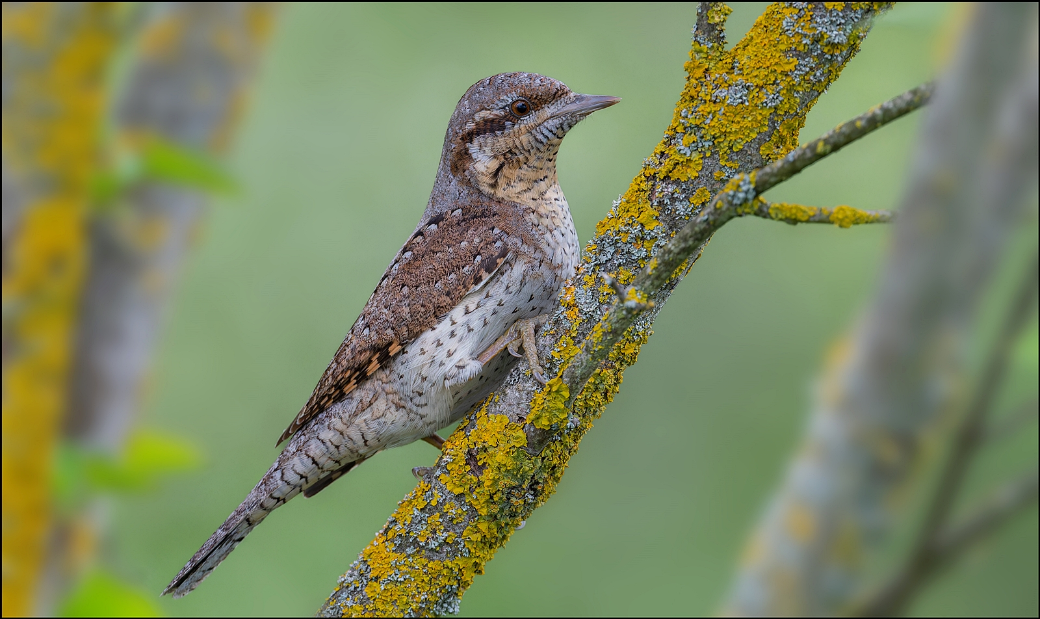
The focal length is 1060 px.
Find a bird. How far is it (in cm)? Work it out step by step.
Position in the image: (437, 302)
Endpoints: (187, 593), (578, 93)
Apparent span = √((578 − 187)² + (593 − 93)²) = 635 px
Physical span ≈ 15.3 cm
Distance = focal length × physical span / apparent span = 1060 × 15.3 / 635 = 25.5 cm
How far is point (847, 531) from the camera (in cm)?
12.0
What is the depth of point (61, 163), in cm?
11.5
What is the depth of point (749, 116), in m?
0.193
